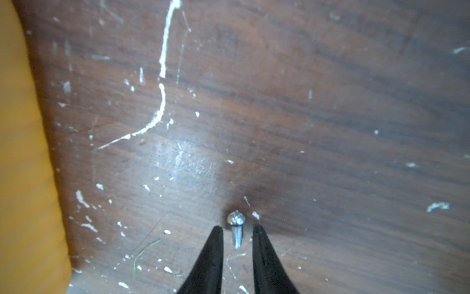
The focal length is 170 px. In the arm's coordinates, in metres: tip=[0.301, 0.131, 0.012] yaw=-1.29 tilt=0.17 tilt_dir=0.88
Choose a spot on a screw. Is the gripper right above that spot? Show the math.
Screw: pixel (236, 230)
Going straight down, the gripper lands at: (236, 233)
Error right in the picture: about 0.000 m
Error up in the picture: about 0.002 m
Picture right, in the arm's axes = (cos(yaw), sin(yaw)) = (cos(-1.29), sin(-1.29)) = (0.277, -0.961)
Picture up, in the arm's axes = (-sin(yaw), cos(yaw)) = (0.961, 0.277)
Move = error right * picture right + error up * picture up = 0.000 * (0.277, -0.961) + 0.002 * (0.961, 0.277) = (0.002, 0.001) m
Goal = tip + move = (0.301, 0.131) + (0.002, 0.001) = (0.303, 0.132) m
Distance to move = sqrt(0.002^2 + 0.001^2) = 0.002 m
Lined up (within 0.02 m)? 0.002 < 0.02, so yes
